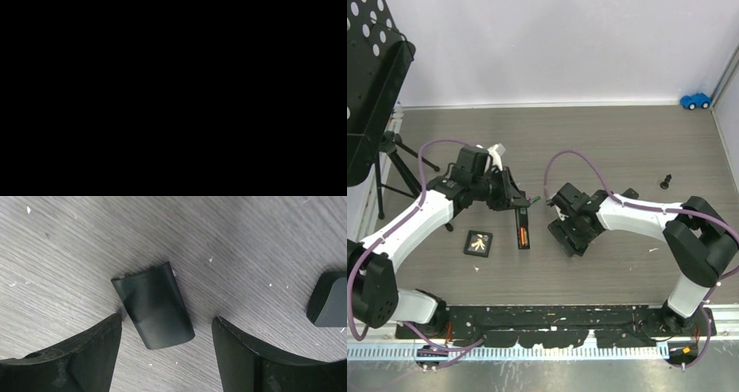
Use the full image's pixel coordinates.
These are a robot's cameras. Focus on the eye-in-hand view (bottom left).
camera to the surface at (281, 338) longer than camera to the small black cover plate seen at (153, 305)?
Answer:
Yes
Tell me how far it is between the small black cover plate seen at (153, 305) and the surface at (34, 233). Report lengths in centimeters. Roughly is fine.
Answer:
The distance separating the small black cover plate seen at (153, 305) and the surface at (34, 233) is roughly 8 centimeters.
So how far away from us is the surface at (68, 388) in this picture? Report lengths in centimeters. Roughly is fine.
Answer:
The camera is separated from the surface at (68, 388) by 7 centimeters.
